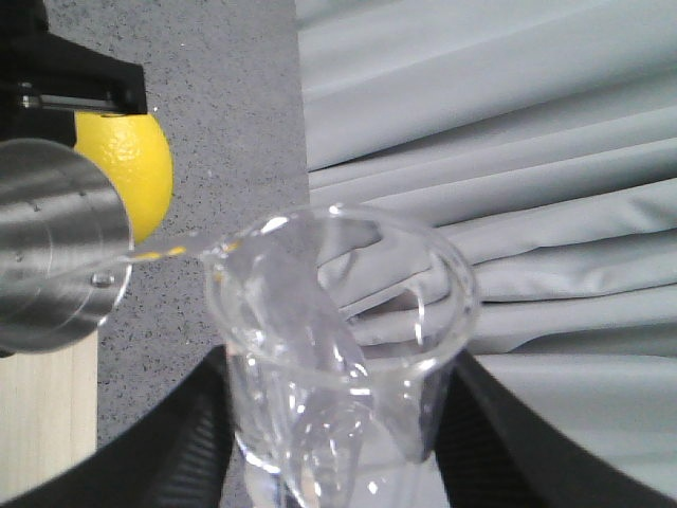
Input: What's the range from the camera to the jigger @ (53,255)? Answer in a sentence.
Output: The jigger @ (53,255) has a depth from the camera of 13.0 centimetres.
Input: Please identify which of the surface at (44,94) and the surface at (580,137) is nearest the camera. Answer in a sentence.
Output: Looking at the surface at (44,94) and the surface at (580,137), the camera sits closer to the surface at (44,94).
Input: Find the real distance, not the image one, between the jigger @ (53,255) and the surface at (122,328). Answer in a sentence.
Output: The direct distance between the jigger @ (53,255) and the surface at (122,328) works out to 23.2 centimetres.
